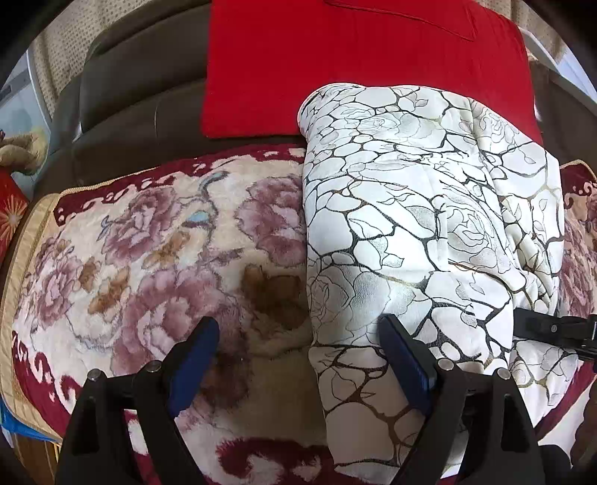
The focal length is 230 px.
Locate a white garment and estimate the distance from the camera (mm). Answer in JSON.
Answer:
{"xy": [410, 208], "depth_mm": 122}

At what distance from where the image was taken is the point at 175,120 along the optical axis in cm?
32.5

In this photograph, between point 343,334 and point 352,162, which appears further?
point 352,162

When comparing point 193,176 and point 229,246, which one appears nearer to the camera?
point 229,246

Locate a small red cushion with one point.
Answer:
[14,208]

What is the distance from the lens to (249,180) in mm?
248

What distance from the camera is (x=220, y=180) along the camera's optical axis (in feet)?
0.820

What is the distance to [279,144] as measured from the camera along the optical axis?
1.077 ft

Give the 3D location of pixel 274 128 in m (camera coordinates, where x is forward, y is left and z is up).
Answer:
(0.335, 0.038, 0.211)

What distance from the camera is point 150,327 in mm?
160

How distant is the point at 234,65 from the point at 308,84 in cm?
13.8

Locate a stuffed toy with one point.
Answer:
(18, 149)

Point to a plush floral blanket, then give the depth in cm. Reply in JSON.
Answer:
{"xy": [130, 261], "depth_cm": 20.5}

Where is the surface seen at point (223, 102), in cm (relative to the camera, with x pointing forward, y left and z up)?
(31.3, 12.6, 26.3)

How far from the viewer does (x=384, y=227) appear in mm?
120

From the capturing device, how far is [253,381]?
13.2cm

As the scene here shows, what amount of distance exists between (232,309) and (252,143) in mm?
297

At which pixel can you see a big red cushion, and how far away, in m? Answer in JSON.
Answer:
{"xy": [335, 67], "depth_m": 0.303}

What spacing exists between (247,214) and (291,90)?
0.861ft

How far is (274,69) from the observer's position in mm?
298

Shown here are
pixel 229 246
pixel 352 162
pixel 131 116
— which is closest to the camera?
pixel 352 162

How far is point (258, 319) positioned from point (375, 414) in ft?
0.333
